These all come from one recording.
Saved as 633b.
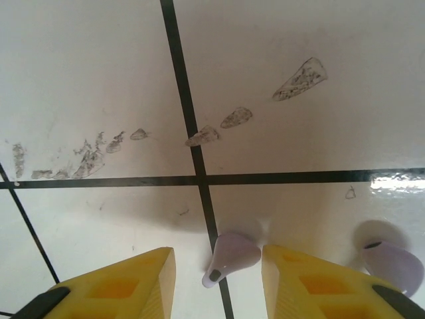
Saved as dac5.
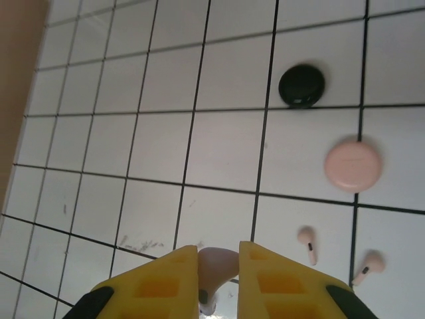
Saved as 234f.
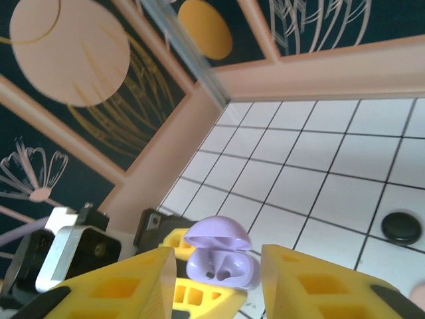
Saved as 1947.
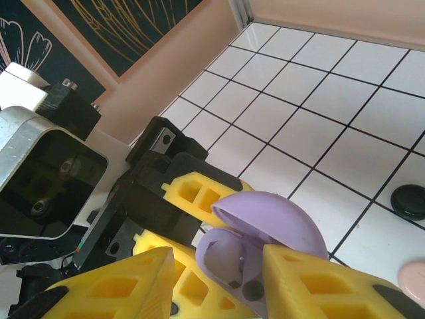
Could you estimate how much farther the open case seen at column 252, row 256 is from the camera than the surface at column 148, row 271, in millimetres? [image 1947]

24 mm

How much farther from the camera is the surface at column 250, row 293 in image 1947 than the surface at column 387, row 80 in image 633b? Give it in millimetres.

27 mm

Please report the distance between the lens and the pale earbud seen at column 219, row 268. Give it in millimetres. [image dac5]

87 mm

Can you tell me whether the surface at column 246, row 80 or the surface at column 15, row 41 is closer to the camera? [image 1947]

the surface at column 15, row 41

